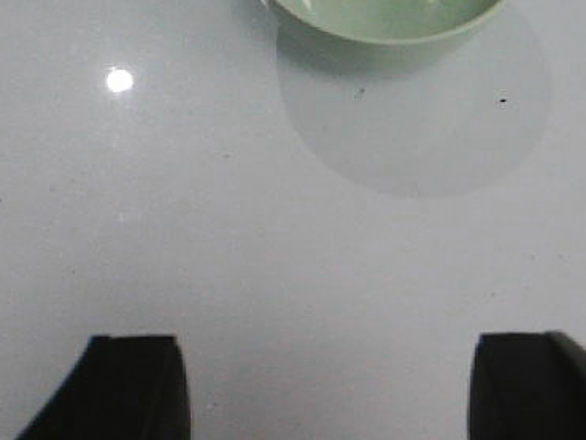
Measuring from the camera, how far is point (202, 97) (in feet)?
1.260

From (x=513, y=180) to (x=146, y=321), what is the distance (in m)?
0.181

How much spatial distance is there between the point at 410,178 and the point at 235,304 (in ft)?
0.333

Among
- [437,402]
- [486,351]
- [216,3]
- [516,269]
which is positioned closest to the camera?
[486,351]

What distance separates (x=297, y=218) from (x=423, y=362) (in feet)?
0.279

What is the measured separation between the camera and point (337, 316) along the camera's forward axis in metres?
0.343

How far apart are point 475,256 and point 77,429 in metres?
0.284

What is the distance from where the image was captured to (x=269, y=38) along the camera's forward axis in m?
0.399

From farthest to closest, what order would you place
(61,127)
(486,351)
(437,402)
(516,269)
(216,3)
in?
1. (216,3)
2. (61,127)
3. (516,269)
4. (437,402)
5. (486,351)

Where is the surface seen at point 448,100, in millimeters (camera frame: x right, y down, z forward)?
(78, -59, 386)

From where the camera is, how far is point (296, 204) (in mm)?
363

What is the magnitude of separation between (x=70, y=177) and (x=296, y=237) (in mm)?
109

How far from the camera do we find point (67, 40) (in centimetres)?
39.5

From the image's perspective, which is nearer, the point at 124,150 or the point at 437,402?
the point at 437,402

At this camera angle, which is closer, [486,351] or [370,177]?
[486,351]

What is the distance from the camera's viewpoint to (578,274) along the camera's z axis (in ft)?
1.156

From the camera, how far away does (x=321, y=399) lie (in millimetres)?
330

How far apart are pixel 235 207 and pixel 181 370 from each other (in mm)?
254

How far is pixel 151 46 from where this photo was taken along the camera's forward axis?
0.395m

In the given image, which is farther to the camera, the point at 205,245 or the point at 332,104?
the point at 332,104

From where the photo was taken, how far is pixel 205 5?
1.330 feet

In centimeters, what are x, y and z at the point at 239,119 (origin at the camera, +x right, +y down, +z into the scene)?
(-2.6, -4.9, 38.0)

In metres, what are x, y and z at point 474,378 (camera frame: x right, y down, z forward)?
(0.025, 0.022, 0.110)
